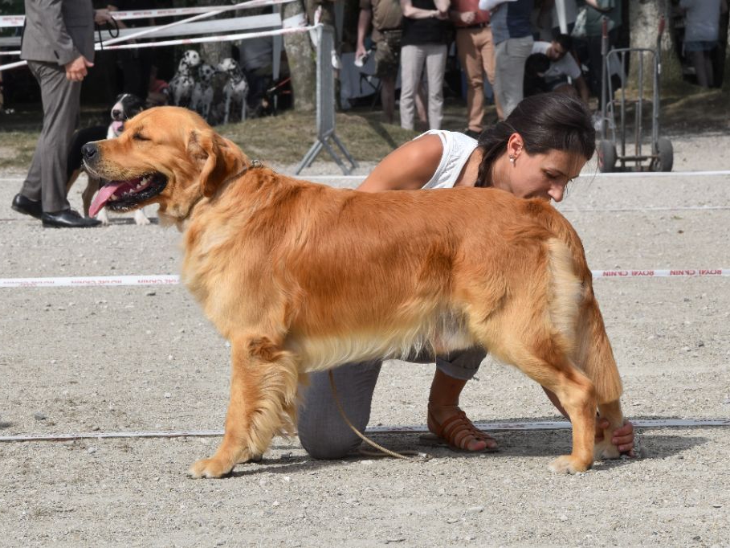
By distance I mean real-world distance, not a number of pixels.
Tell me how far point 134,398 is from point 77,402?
0.25m

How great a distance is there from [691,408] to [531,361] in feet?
4.46

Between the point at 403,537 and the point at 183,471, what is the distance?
1.02 metres

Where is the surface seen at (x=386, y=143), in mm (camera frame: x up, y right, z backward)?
(1608, 267, -13602)

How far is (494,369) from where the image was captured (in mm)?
5599

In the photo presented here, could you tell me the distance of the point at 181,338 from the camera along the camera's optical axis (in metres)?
6.03

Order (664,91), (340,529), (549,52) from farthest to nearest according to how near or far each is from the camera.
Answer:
1. (664,91)
2. (549,52)
3. (340,529)

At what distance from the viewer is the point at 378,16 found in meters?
14.2

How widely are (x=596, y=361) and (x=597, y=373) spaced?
4cm

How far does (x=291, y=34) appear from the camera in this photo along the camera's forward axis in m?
15.2

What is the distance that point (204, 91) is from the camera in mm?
16338

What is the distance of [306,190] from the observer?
3.94 meters

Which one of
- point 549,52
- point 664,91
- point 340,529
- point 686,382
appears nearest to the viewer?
point 340,529

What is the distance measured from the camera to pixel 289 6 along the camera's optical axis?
15.2m

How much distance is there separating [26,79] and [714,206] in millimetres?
14762

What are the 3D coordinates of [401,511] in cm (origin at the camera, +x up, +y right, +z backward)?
(-76, 12, -351)

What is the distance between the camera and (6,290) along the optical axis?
7189mm

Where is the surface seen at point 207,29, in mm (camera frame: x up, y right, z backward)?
(3502, -2254, -15799)

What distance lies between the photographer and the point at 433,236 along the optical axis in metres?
3.74

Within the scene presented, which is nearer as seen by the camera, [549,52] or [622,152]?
[622,152]

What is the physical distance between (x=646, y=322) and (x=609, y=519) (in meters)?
2.98

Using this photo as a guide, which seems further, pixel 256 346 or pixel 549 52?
pixel 549 52

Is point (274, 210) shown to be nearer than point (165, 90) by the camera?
Yes
